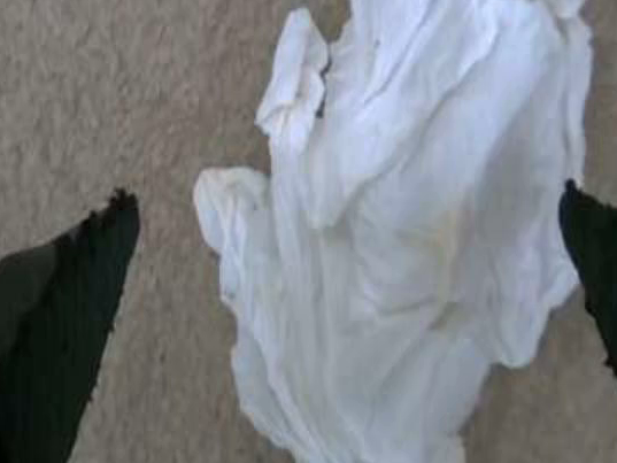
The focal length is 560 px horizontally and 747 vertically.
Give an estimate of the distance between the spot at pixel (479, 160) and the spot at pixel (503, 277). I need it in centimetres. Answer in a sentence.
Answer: My estimate is 2.6 centimeters.
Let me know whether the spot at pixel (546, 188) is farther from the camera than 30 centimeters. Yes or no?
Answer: no
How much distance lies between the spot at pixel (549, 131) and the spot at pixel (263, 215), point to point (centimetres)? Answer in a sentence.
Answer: My estimate is 7.1 centimeters.
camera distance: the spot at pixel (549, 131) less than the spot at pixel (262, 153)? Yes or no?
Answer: yes
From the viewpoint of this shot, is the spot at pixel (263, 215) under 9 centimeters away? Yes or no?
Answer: no
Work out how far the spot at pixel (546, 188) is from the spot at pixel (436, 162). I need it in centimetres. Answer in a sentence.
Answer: The distance is about 3.5 centimeters.
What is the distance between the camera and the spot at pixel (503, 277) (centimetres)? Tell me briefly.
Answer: 13.6 centimeters.
